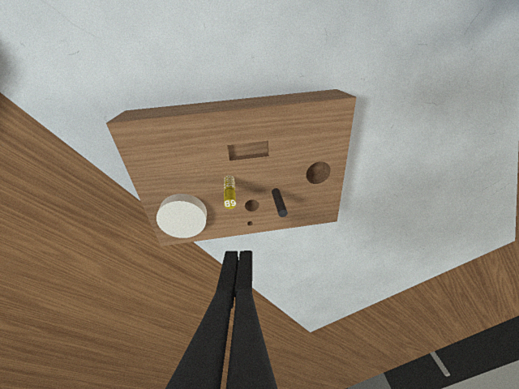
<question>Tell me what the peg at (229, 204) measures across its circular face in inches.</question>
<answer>0.3</answer>
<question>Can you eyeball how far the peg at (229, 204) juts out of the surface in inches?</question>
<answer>1.3</answer>
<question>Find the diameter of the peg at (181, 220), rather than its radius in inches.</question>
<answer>1.5</answer>
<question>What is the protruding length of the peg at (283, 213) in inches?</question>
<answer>1.1</answer>
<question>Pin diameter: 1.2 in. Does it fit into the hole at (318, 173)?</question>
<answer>No.</answer>
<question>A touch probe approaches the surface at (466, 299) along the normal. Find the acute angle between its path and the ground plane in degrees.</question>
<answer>90</answer>
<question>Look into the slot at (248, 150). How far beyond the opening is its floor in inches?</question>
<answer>0.3</answer>
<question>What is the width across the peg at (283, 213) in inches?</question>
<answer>0.3</answer>
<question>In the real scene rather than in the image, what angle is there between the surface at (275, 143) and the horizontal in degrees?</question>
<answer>0</answer>
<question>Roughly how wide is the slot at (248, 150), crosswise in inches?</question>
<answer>0.5</answer>
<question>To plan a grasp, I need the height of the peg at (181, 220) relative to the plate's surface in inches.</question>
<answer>0.4</answer>
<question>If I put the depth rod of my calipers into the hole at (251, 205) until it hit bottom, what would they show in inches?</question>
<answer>0.4</answer>
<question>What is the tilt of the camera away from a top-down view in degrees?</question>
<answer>34</answer>
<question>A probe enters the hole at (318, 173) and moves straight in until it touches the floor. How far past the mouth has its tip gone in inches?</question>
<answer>0.6</answer>
